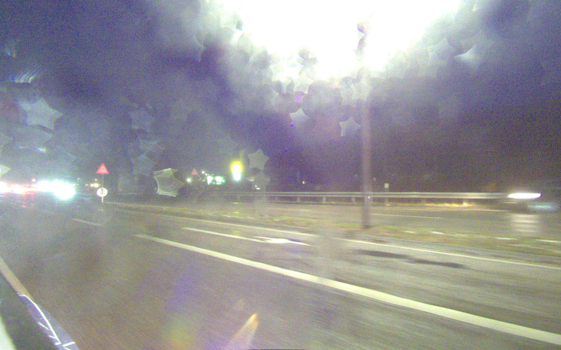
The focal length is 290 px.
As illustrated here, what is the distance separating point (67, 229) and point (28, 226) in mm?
2085

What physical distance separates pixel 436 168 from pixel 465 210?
34.8 ft

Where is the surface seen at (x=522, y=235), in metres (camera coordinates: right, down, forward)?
(5.36, 1.30, 6.33)

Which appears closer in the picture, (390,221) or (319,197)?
(390,221)

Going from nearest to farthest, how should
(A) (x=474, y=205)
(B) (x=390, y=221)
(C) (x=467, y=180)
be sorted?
(B) (x=390, y=221) → (A) (x=474, y=205) → (C) (x=467, y=180)

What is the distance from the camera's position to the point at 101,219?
11.8m

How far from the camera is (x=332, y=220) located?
9.38m

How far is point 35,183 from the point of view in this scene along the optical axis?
65.9 metres

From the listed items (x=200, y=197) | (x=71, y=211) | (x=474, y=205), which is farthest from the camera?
(x=200, y=197)

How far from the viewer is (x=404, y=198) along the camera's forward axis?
1941 cm

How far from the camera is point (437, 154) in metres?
60.1

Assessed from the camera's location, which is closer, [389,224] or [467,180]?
[389,224]

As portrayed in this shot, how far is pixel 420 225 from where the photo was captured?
8.82 meters

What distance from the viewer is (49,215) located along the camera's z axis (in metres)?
13.7

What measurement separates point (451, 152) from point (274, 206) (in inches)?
2101

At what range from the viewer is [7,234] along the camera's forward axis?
8445mm

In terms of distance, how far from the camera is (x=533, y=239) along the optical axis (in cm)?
591

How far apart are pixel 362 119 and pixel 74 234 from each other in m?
8.78

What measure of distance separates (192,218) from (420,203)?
15656 mm

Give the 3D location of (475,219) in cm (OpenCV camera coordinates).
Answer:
(697, 154, 1017)

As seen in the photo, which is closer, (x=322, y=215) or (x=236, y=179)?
(x=322, y=215)

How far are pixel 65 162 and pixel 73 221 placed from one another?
39.0ft

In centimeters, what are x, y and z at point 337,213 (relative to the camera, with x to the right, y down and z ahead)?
(268, 169, 1286)
